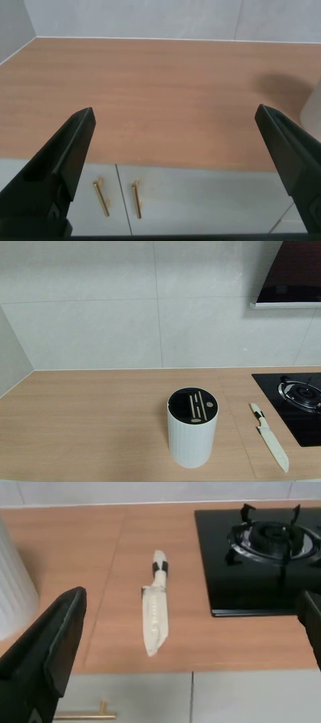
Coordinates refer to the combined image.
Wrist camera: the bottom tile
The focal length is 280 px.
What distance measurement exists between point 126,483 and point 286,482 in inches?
17.77

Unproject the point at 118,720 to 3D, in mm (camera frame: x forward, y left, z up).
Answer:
(512, 77, -217)

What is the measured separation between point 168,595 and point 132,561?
0.140 m

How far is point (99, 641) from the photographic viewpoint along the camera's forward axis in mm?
425

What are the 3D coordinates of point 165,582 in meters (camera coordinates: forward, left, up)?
(0.507, -0.010, 0.036)

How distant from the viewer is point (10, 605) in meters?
0.428

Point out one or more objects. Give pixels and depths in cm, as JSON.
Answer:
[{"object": "knife", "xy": [156, 604], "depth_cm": 45.8}]

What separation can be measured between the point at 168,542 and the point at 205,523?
0.122 meters

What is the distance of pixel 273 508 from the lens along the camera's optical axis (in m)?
0.759

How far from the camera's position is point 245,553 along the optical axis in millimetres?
578

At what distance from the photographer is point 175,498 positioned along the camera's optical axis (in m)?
0.817

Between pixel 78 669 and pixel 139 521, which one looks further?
pixel 139 521

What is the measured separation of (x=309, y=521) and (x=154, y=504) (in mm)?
420

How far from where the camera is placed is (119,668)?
38.7 cm

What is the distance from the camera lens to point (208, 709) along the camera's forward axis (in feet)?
1.567

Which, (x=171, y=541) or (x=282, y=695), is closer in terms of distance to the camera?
(x=282, y=695)

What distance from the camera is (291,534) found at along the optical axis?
59.2 cm

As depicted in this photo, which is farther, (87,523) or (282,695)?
(87,523)
